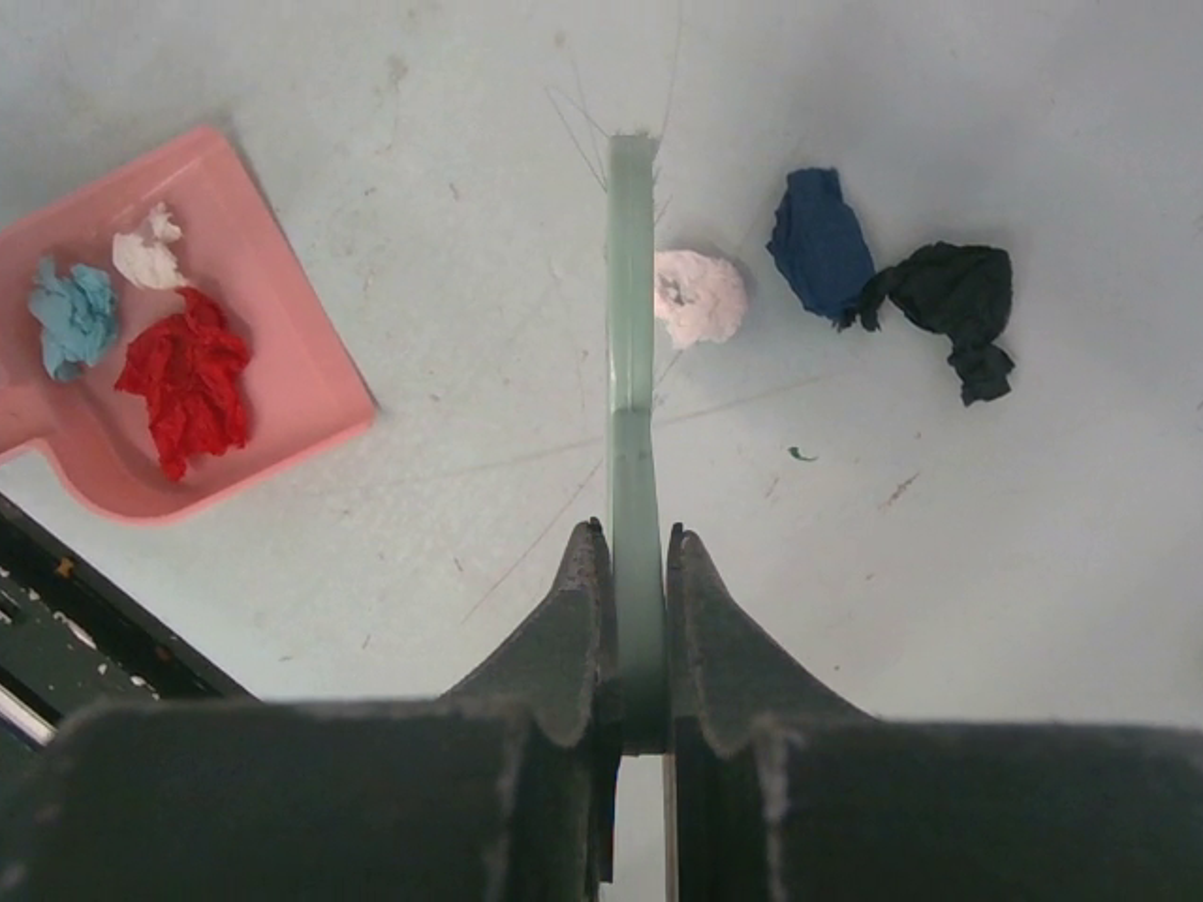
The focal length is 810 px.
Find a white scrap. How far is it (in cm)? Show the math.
Pixel: (700, 295)
Edges: (701, 254), (701, 341)
Size in the image = 341 − 254 = 87 px
True size ≈ 3.6 cm
Distance = focal length × true size ÷ size in the image = 810 × 3.6 ÷ 87 = 33.5 cm
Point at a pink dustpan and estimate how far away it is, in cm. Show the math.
Pixel: (76, 421)
Edges: (0, 235), (148, 518)
Size in the image = √((148 − 0)² + (518 − 235)²) = 319 px
True size ≈ 13.4 cm
Distance = focal length × true size ÷ size in the image = 810 × 13.4 ÷ 319 = 34.0 cm
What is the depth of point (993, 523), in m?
0.353
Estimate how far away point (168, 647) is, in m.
0.389
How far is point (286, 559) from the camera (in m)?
0.371
